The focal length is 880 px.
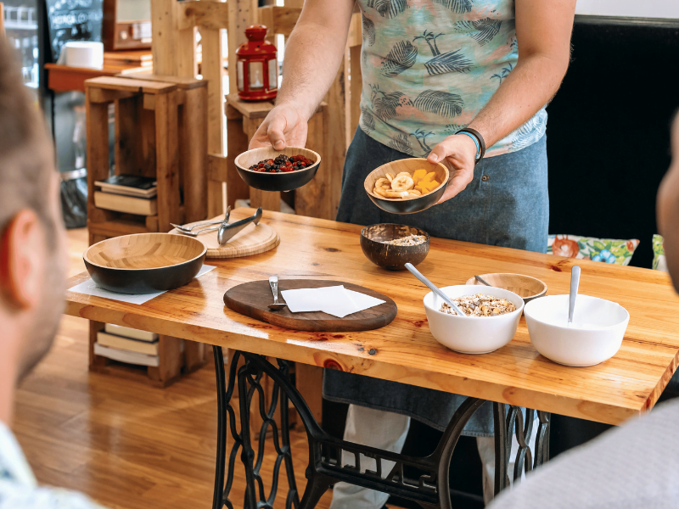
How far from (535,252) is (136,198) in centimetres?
167

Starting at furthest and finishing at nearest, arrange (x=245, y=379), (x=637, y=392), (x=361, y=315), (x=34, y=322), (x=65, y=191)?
(x=65, y=191) → (x=245, y=379) → (x=361, y=315) → (x=637, y=392) → (x=34, y=322)

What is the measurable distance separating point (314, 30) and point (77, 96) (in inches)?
122

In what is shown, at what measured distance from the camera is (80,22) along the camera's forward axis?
4755 mm

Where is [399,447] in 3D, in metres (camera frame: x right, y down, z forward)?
(0.15, 0.49, 2.22)

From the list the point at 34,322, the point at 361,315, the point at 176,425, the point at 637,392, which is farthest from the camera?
the point at 176,425

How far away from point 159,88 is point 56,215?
2325 mm

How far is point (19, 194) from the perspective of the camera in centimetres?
68

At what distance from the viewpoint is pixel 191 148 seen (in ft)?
10.4

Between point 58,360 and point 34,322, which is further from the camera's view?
point 58,360

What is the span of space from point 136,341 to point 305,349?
1.88 meters

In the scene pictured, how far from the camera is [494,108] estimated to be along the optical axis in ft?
5.94

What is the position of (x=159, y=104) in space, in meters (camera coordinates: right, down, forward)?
(-0.62, -0.52, 3.01)

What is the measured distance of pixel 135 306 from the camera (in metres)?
1.62

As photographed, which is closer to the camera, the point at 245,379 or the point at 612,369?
the point at 612,369

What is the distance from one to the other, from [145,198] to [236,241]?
1296 mm

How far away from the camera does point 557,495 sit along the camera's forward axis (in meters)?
0.71

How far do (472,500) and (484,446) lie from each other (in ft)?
1.23

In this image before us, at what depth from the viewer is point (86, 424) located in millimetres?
2928

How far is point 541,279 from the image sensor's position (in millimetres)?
1763

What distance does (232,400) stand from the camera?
2.97 metres

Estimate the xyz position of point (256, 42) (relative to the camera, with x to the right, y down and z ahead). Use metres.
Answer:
(-0.28, -0.71, 2.92)

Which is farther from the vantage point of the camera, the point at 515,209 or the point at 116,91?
the point at 116,91
